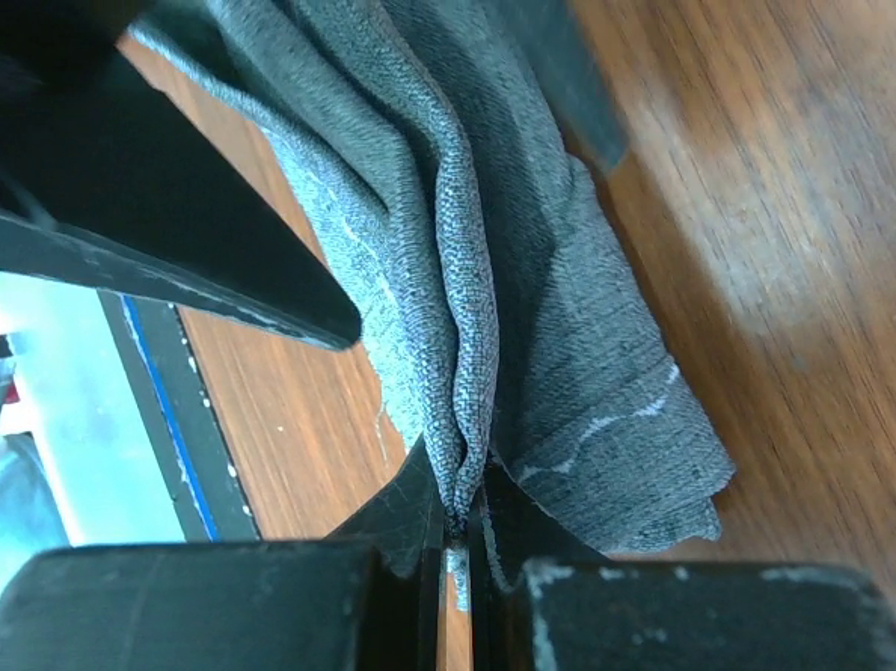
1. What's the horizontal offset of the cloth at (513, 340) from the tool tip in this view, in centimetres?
right: 1.3 centimetres
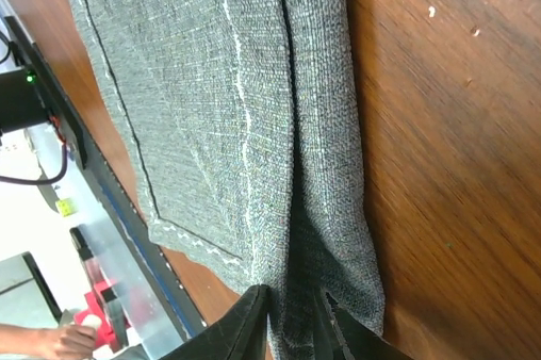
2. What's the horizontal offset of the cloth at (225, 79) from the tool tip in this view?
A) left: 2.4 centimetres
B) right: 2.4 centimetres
A
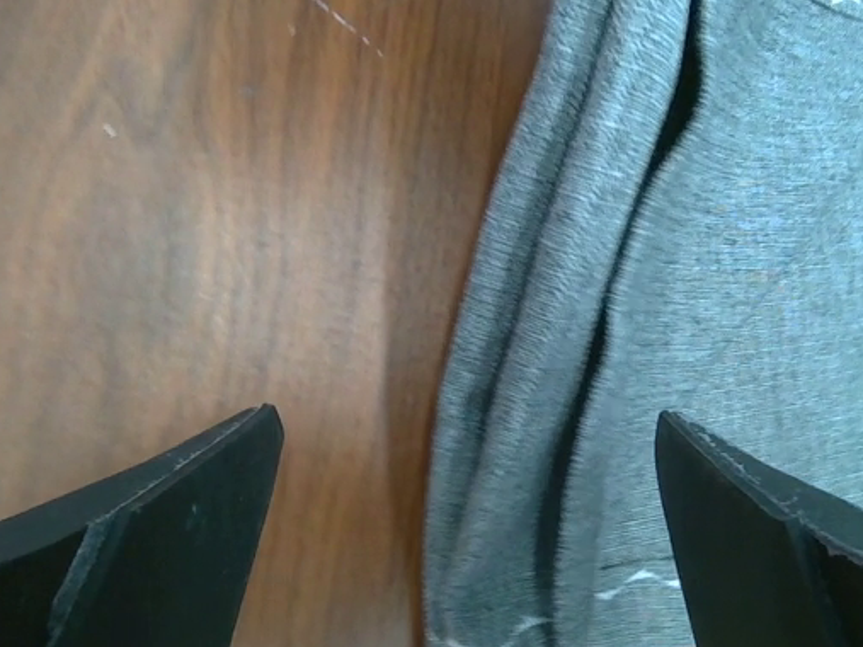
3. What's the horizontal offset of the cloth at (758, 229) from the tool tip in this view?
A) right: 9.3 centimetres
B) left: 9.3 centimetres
A
